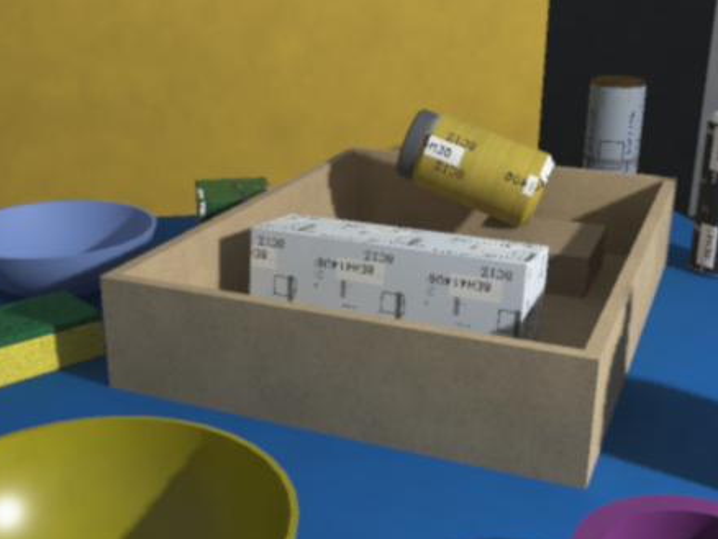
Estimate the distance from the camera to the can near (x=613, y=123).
about 3.1 ft
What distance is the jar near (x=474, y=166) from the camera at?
about 2.6 ft
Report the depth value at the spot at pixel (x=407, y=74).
about 4.2 ft
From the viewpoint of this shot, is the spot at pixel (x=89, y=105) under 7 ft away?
yep
